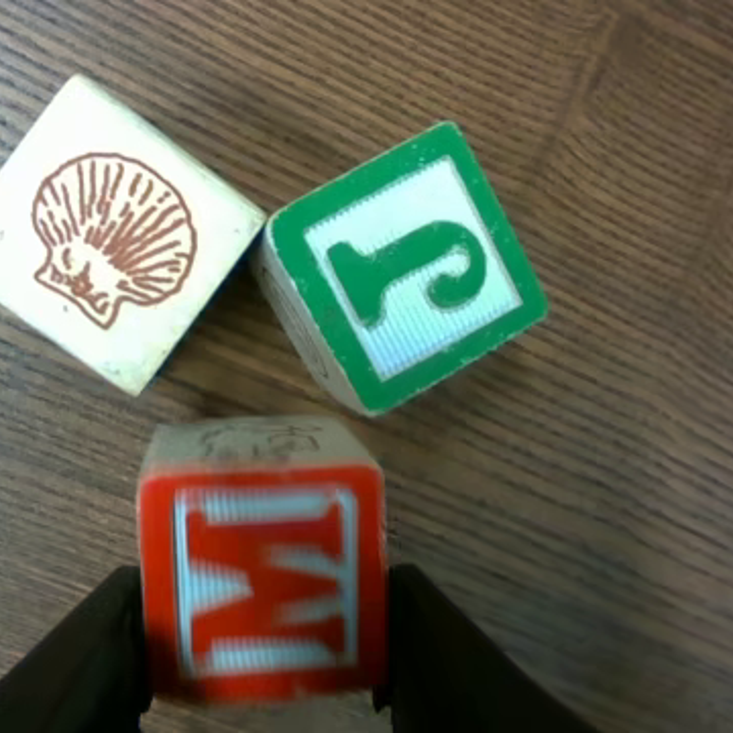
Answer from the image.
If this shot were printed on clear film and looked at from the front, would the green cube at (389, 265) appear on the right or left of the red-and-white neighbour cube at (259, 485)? right
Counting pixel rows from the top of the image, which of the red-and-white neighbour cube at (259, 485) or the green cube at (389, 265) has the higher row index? the red-and-white neighbour cube
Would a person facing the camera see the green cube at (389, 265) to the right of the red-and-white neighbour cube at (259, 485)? no
